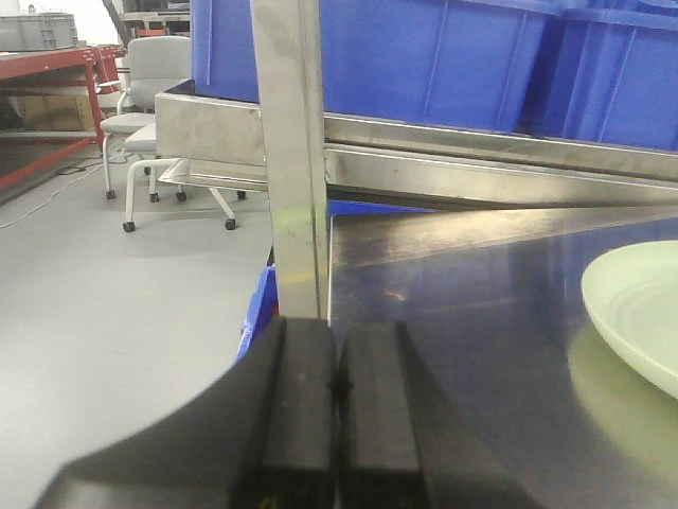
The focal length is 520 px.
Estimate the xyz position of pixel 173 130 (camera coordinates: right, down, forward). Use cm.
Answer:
(-16.4, -11.0, 56.5)

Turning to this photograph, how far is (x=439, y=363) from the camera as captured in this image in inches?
13.80

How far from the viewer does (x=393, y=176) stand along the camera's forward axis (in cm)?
55.1

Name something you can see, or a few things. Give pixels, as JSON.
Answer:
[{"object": "red rack", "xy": [32, 67]}]

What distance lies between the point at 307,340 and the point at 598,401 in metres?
0.280

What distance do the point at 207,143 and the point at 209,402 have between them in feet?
1.674

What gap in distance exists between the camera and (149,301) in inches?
86.63

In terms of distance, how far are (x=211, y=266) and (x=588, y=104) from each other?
2.020 metres

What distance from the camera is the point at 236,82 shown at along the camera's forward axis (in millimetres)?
609

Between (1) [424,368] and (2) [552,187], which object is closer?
(1) [424,368]

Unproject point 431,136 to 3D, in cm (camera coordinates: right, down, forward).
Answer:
(11.5, -10.5, 56.9)

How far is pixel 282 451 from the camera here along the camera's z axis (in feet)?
0.247

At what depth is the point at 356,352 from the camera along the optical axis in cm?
9.7

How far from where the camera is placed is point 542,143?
58.1 centimetres

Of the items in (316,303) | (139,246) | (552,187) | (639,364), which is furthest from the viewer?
(139,246)

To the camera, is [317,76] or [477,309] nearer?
[477,309]

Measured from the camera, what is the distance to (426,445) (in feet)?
0.241

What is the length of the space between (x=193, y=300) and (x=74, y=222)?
123.9 centimetres
